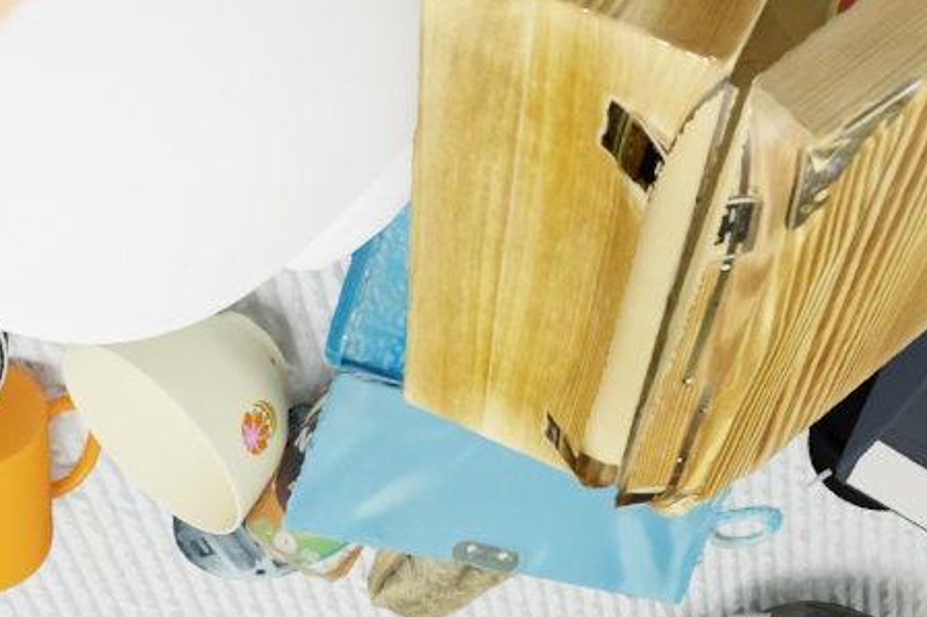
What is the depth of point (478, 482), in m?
0.916
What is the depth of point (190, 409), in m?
0.891
